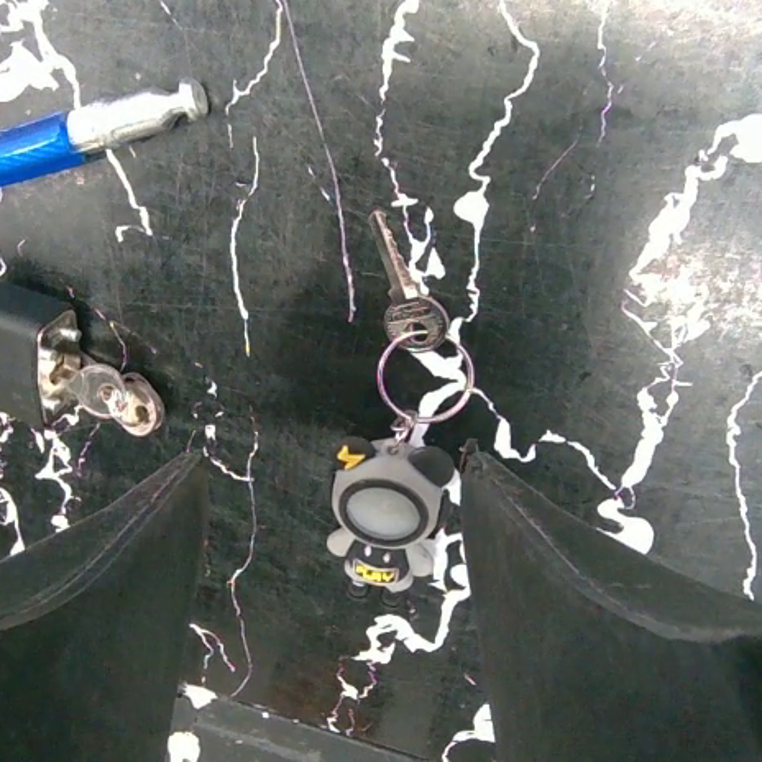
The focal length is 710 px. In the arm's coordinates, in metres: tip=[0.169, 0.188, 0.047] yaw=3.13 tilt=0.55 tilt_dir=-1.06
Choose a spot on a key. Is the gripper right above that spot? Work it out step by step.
Key: pixel (414, 317)
Going straight down, the gripper lands at: (372, 397)
Error right in the image: about 0.011 m
Error up in the image: about 0.023 m
Image right, in the arm's axes = (cos(yaw), sin(yaw)) = (cos(3.13), sin(3.13)) = (-1.000, 0.012)
Image up, in the arm's axes = (-sin(yaw), cos(yaw)) = (-0.012, -1.000)
Move = error right * image right + error up * image up = 0.011 * (-1.000, 0.012) + 0.023 * (-0.012, -1.000) = (-0.011, -0.023) m
Target = tip + move = (0.169, 0.188) + (-0.011, -0.023) = (0.158, 0.165) m
Distance to move = sqrt((-0.011)^2 + (-0.023)^2) = 0.025 m
Lined up (within 0.02 m)? 0.025 >= 0.02, so no
